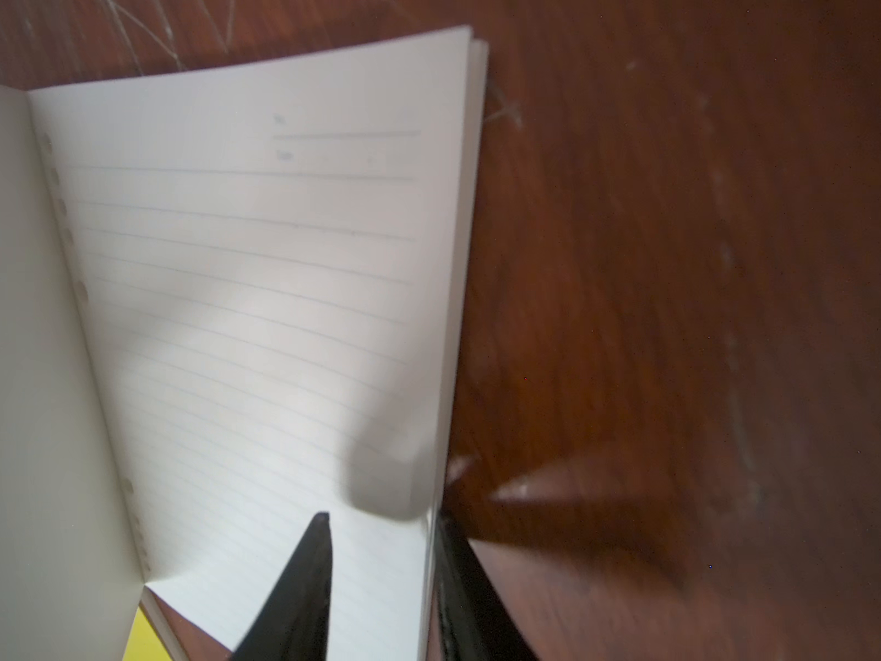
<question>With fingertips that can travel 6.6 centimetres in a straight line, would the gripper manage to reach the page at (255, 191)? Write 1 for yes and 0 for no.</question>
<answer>0</answer>
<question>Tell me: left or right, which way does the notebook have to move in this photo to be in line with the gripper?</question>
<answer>Right.</answer>
